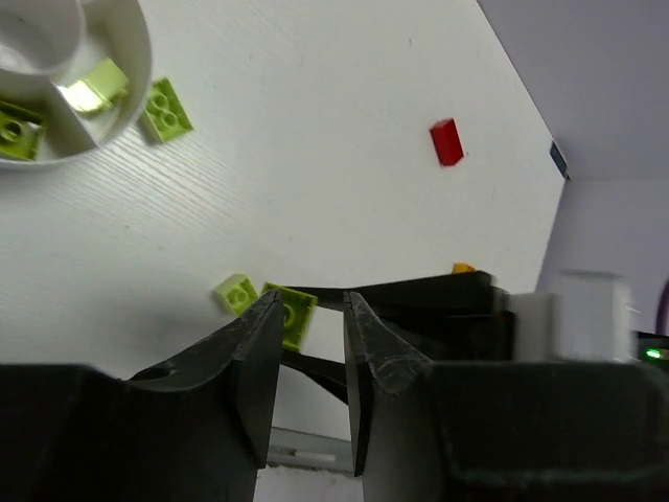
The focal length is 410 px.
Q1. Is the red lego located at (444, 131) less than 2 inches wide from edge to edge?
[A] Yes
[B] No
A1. A

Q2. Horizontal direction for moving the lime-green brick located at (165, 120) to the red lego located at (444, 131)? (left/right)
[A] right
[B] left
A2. A

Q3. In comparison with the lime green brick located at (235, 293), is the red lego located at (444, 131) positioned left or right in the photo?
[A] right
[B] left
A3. A

